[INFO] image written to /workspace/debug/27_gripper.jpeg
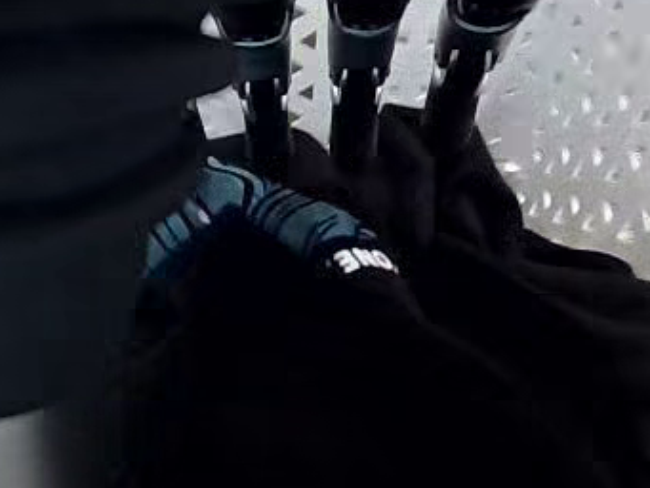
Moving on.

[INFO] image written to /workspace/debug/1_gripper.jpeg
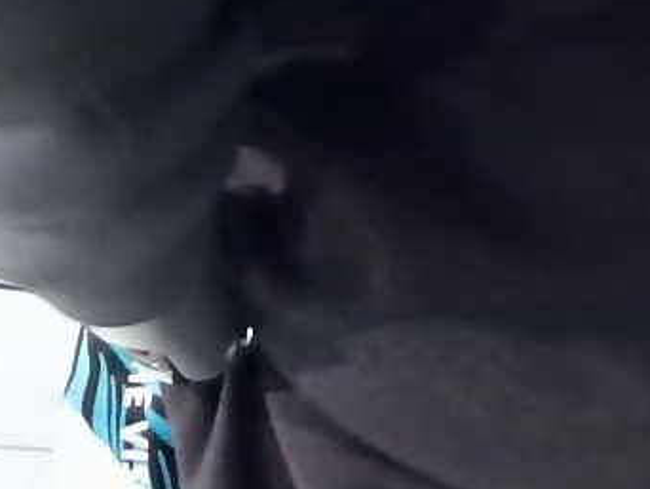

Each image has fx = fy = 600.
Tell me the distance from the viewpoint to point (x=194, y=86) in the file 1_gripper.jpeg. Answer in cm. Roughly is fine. 9 cm
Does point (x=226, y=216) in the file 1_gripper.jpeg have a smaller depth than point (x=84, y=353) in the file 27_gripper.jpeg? no
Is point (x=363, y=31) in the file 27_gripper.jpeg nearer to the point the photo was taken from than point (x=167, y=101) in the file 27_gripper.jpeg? no
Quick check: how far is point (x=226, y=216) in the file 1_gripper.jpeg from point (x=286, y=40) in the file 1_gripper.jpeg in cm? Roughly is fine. 4 cm
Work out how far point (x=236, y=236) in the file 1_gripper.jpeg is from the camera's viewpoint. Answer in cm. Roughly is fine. 12 cm
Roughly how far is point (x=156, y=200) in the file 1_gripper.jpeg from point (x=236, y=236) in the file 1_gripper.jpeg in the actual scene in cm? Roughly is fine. 3 cm
